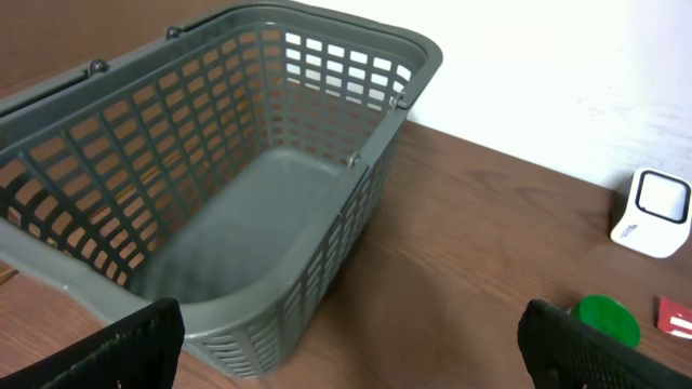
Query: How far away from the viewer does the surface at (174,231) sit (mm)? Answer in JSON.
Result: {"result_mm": 490}
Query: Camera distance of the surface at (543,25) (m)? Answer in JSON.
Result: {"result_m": 0.56}
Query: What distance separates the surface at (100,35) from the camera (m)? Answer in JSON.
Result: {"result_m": 0.46}
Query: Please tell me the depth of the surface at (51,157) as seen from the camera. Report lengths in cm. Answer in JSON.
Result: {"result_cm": 32}
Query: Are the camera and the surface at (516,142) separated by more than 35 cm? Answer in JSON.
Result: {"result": true}
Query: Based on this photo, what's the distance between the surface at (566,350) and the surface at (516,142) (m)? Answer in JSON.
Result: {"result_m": 0.70}
